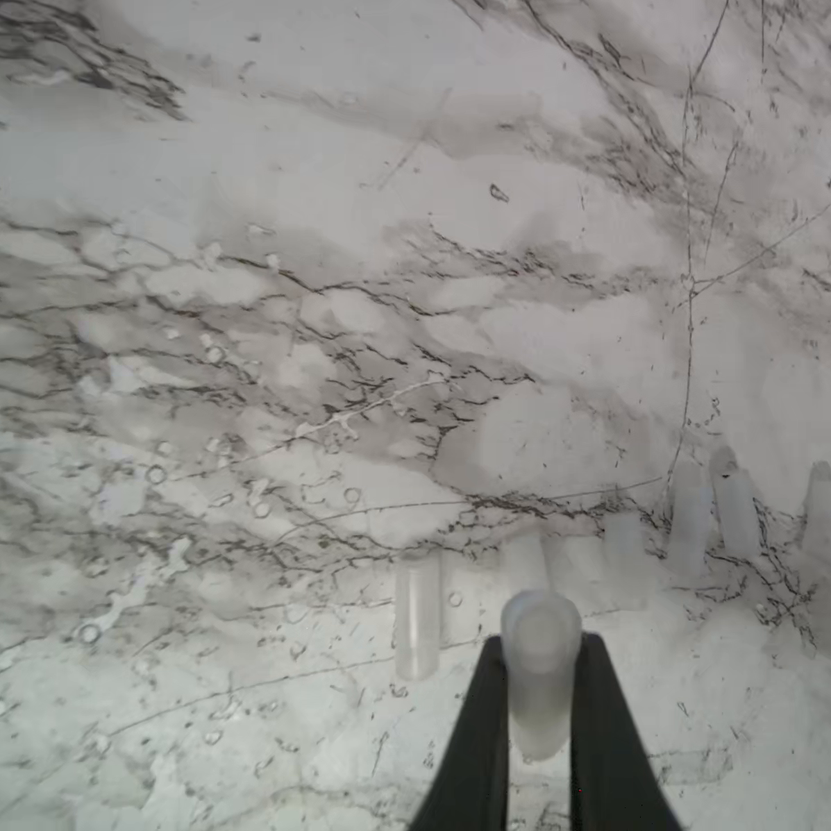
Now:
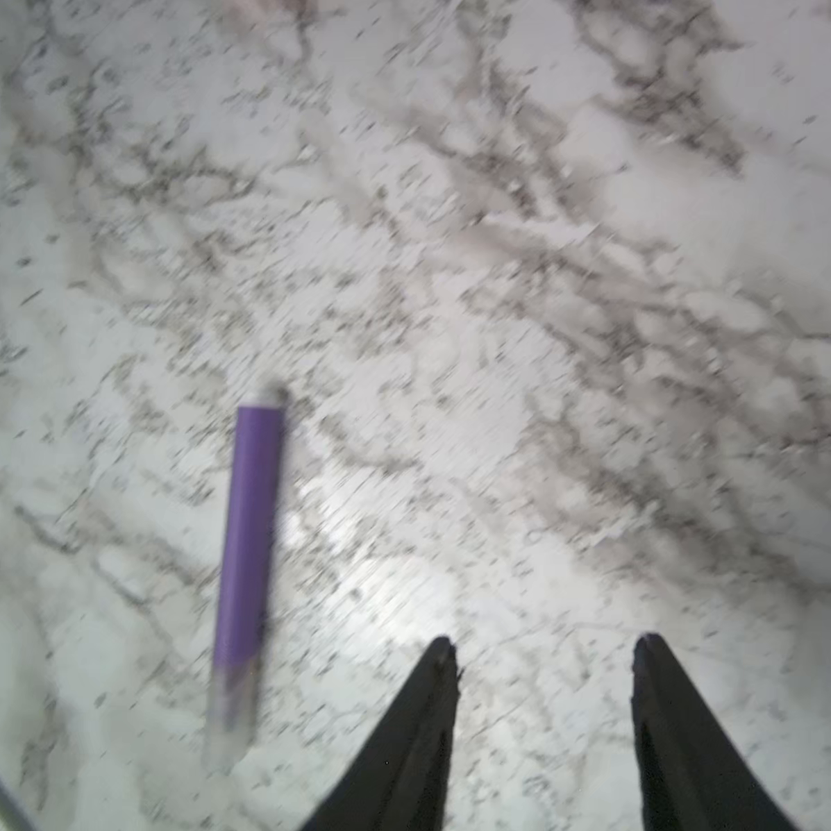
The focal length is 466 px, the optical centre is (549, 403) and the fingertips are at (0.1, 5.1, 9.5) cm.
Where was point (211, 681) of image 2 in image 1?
out of view
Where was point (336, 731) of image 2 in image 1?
out of view
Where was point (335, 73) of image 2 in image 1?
out of view
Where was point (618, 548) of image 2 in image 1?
[148, 614]
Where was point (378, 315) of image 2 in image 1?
out of view
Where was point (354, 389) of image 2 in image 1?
out of view
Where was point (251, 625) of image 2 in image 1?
out of view
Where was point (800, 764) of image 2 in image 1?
[435, 726]
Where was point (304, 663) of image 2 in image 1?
out of view
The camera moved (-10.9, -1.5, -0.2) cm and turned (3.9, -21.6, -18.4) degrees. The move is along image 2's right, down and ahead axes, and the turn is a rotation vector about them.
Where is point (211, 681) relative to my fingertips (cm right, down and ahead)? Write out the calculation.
In image 1: out of view, so can't triangulate
Estimated depth ~ 17.7 cm
Right of the camera ~ -12.8 cm
Down from the camera ~ 9.9 cm
From the fingertips = (right, down, depth) - fingertips = (-12.8, 9.9, 17.7) - (0.1, 5.1, 9.5) = (-12.9, 4.8, 8.2) cm
Would the fingertips close on that exact spot? no
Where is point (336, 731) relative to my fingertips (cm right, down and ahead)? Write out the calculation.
In image 1: out of view, so can't triangulate
Estimated depth ~ 18.5 cm
Right of the camera ~ -8.5 cm
Down from the camera ~ 12.2 cm
From the fingertips = (right, down, depth) - fingertips = (-8.5, 12.2, 18.5) - (0.1, 5.1, 9.5) = (-8.6, 7.1, 9.0) cm
Would the fingertips close on that exact spot? no
